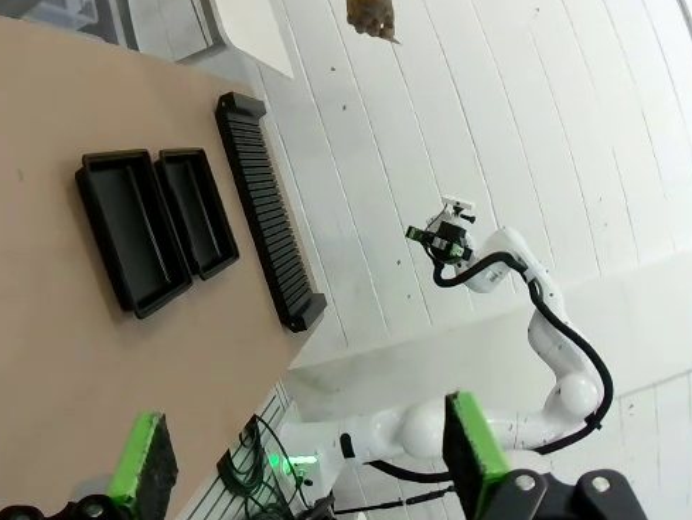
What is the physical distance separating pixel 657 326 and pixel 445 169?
45.66 inches

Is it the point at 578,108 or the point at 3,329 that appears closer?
the point at 3,329

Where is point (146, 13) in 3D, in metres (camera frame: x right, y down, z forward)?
(-0.961, -1.200, 2.163)

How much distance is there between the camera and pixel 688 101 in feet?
5.972

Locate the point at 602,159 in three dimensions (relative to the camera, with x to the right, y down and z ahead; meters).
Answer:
(1.075, -0.416, 1.938)

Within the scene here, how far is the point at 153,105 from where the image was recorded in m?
0.715

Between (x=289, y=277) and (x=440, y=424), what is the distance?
0.454 m

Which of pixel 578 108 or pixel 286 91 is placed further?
pixel 286 91

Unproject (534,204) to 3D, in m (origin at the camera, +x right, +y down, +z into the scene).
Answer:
(0.779, -0.226, 2.015)

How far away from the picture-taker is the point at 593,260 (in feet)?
6.544

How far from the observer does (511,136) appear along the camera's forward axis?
1.997 metres

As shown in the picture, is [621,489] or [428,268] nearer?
[621,489]

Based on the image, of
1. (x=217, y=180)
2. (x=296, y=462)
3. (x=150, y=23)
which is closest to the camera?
(x=217, y=180)

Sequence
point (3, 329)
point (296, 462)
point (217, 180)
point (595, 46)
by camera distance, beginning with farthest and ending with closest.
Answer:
point (595, 46) → point (296, 462) → point (217, 180) → point (3, 329)

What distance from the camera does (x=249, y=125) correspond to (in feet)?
3.352

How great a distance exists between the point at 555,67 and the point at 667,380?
148.0 centimetres

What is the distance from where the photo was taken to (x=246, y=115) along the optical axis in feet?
3.344

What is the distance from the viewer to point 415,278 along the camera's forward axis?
2.143 metres

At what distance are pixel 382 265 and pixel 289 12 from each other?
1.193 m

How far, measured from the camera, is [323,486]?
111.9cm

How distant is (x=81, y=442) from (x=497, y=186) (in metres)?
1.896

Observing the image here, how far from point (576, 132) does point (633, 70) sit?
0.403 metres

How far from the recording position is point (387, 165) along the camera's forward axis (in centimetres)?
210.6
